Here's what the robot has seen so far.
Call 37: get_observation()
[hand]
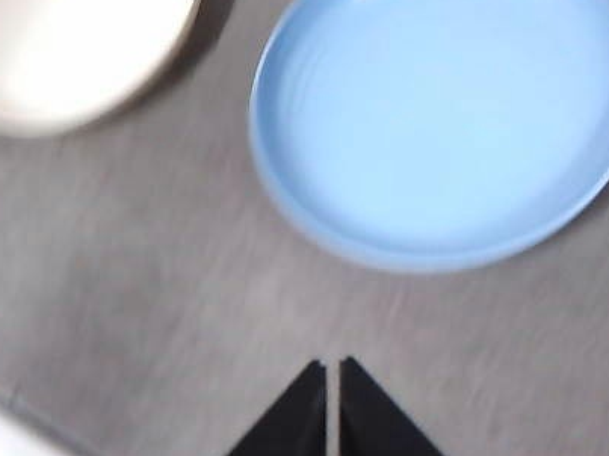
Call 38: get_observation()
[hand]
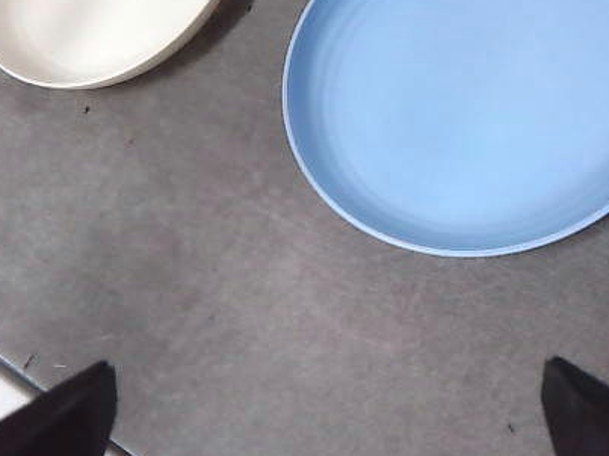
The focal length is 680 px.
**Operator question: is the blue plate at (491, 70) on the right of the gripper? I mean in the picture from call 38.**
yes

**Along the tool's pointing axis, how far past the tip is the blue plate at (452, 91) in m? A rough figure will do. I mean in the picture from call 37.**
0.26 m

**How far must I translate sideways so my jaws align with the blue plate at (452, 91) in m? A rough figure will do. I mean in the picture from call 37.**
0.07 m to the right

